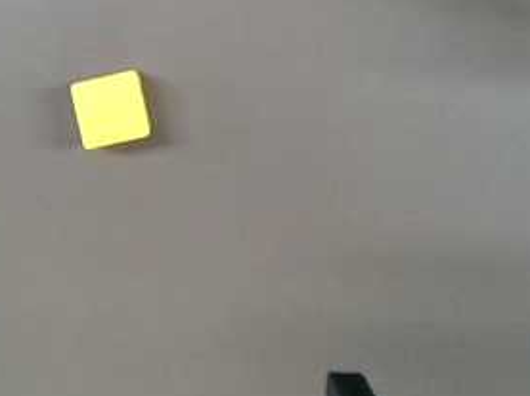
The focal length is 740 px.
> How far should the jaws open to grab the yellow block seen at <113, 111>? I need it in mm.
56 mm.
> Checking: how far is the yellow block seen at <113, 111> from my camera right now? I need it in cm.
54.0 cm.
